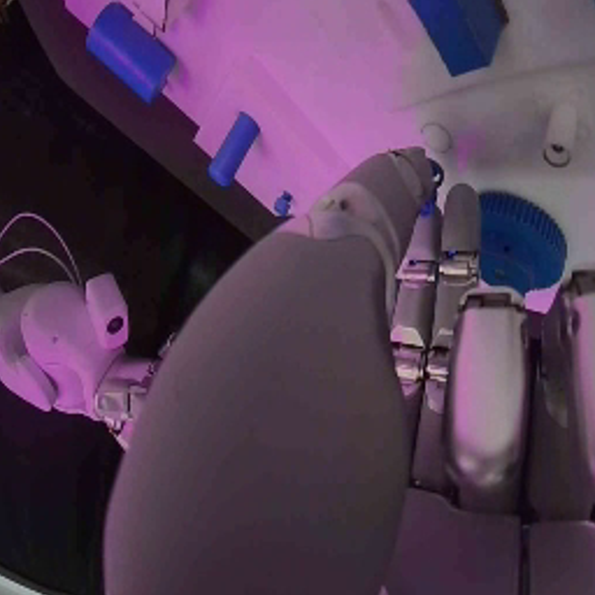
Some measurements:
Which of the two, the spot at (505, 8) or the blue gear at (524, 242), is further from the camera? blue gear at (524, 242)
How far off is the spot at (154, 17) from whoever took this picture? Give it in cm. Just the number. 12.8
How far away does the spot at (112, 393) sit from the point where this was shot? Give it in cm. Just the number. 25.7
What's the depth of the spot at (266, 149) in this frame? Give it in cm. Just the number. 20.7
